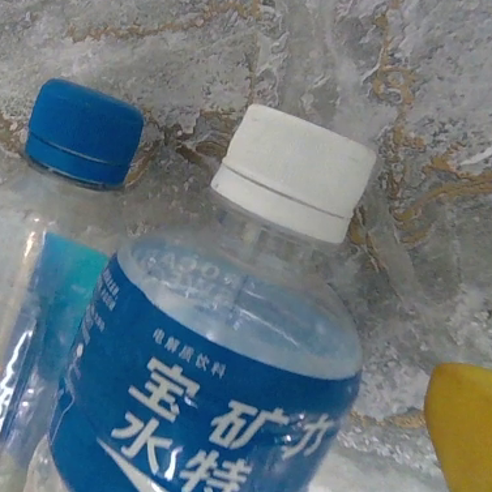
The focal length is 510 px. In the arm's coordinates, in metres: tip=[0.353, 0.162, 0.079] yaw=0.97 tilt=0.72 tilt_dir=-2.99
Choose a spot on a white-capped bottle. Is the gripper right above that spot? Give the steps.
White-capped bottle: pixel (291, 172)
Going straight down, the gripper lands at: (187, 393)
Offset right in the picture ~ 0.016 m
Offset up in the picture ~ 0.040 m
Picture right, in the arm's axes = (cos(yaw), sin(yaw)) = (cos(0.97), sin(0.97)) = (0.565, 0.825)
Picture up, in the arm's axes = (-sin(yaw), cos(yaw)) = (-0.825, 0.565)
Move = offset right * picture right + offset up * picture up = 0.016 * (0.565, 0.825) + 0.040 * (-0.825, 0.565) = (-0.024, 0.036) m
Goal = tip + move = (0.353, 0.162) + (-0.024, 0.036) = (0.329, 0.198) m
Length of the move = sqrt((-0.024)**2 + 0.036**2) = 0.043 m
Lined up (within 0.02 m)? 0.043 >= 0.02, so no
